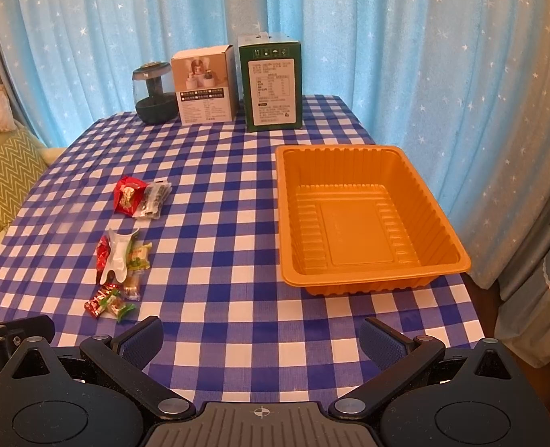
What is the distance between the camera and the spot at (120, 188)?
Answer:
48.1 centimetres
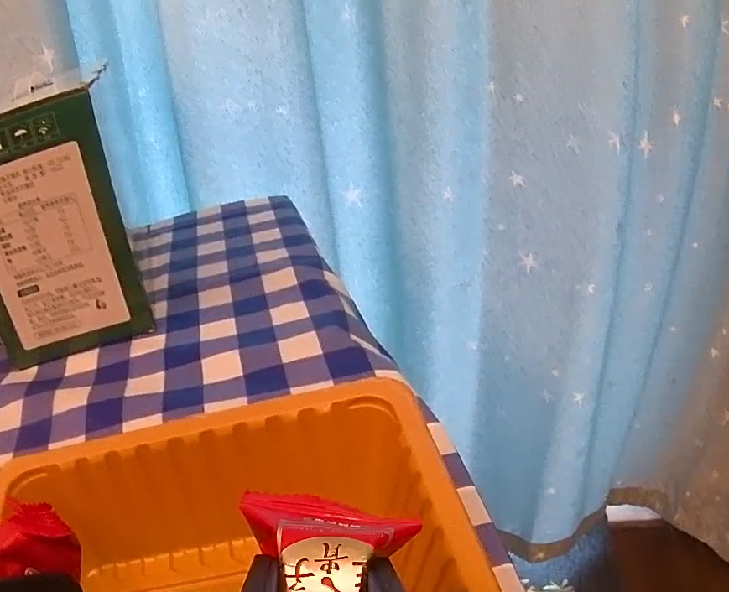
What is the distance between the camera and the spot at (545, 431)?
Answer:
92.1 centimetres
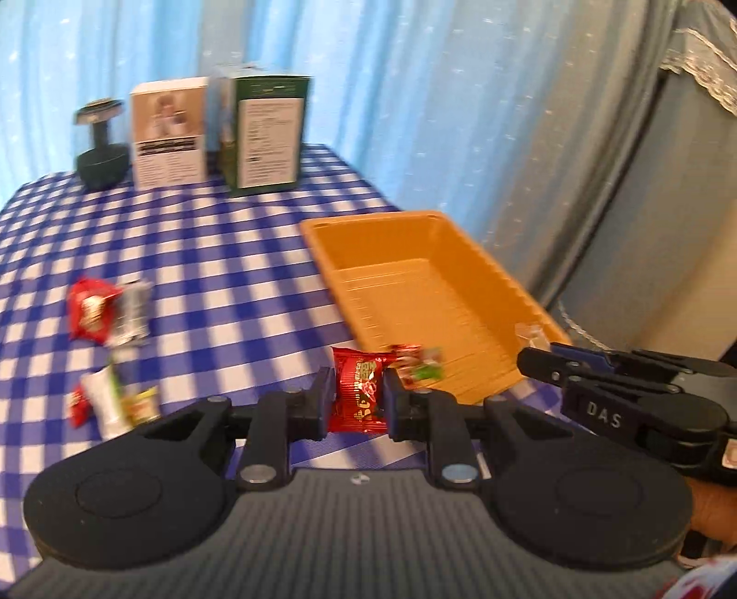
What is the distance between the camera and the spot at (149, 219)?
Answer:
45.4 centimetres
